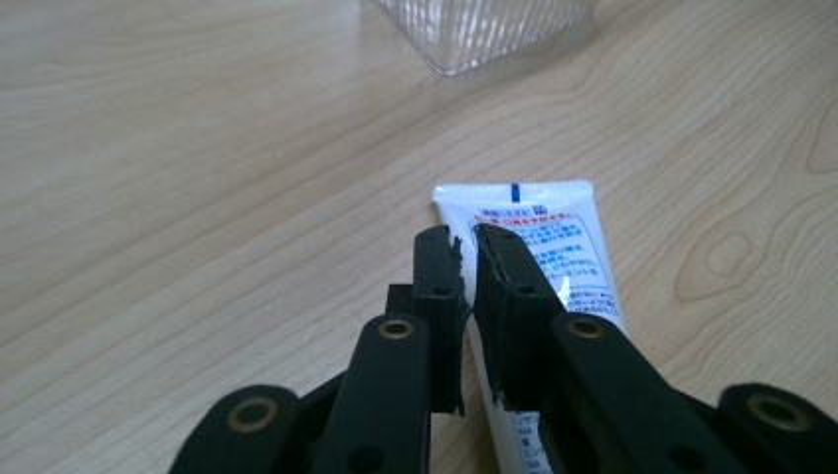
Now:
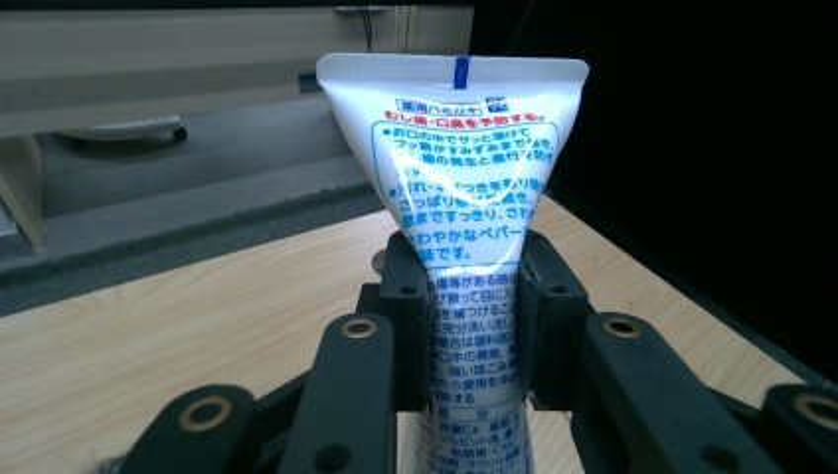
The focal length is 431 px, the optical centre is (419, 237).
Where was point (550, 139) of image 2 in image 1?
moved
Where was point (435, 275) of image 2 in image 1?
moved
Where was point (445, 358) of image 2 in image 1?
moved
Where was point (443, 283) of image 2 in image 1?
moved
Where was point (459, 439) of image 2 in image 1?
moved
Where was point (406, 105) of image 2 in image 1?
moved
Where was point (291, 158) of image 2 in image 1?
out of view
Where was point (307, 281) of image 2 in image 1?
out of view
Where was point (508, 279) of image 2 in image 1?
moved
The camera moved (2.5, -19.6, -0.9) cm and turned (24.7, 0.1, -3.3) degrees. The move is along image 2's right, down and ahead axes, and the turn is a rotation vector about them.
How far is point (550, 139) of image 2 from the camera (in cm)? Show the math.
Match in image 1: it moved, so can't triangulate
Estimated depth: about 10.1 cm
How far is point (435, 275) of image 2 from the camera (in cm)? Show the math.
Match in image 1: it moved, so can't triangulate
Estimated depth: about 8.8 cm
